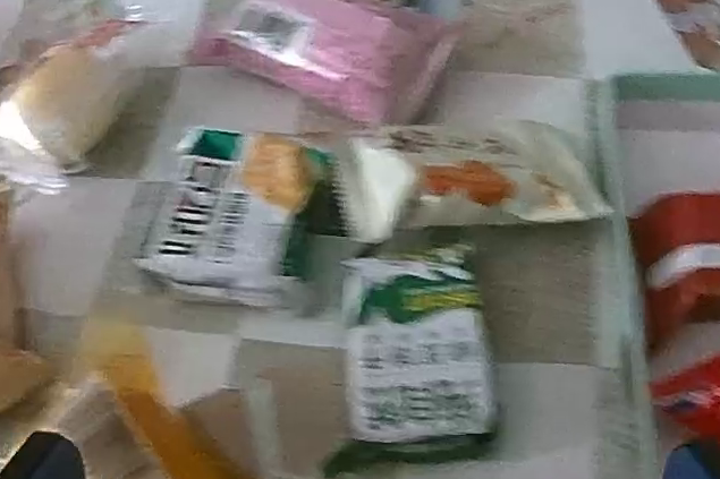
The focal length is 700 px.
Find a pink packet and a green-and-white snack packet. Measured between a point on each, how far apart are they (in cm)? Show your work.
Pink packet: pixel (364, 57), depth: about 26.8 cm
Green-and-white snack packet: pixel (421, 374), depth: about 20.4 cm
Gap across the image: about 11.3 cm
Depth gap = 26.8 - 20.4 = 6.4 cm
Distance = sqrt(gap across the image^2 + depth gap^2) = sqrt(11.3^2 + 6.4^2) = 13.0 cm
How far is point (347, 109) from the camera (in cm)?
27.7
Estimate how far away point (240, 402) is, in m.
0.23
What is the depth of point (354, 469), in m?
0.21
